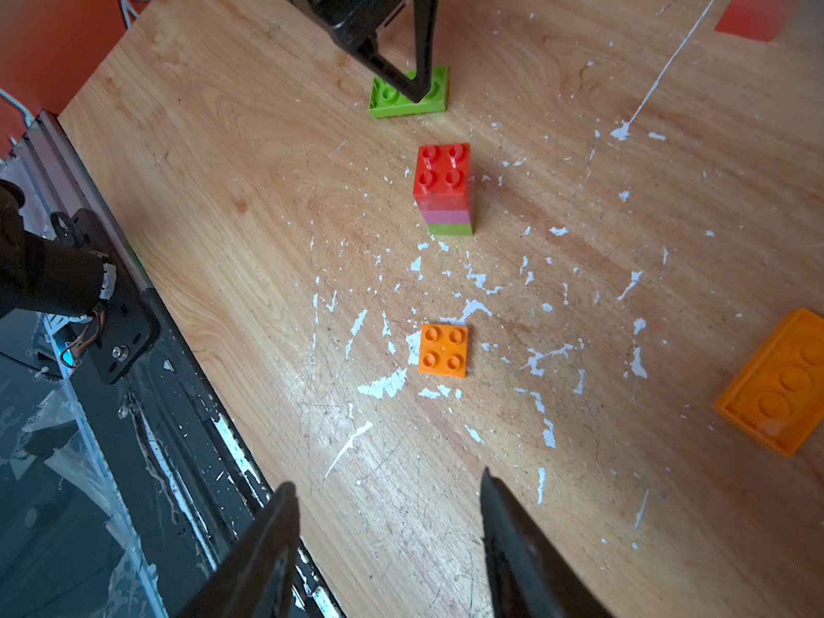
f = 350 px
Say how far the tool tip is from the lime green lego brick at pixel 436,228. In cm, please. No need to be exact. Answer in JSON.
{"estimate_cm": 19}
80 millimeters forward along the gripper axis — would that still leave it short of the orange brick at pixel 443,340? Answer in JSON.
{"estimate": true}
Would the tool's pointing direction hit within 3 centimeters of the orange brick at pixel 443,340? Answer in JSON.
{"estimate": false}
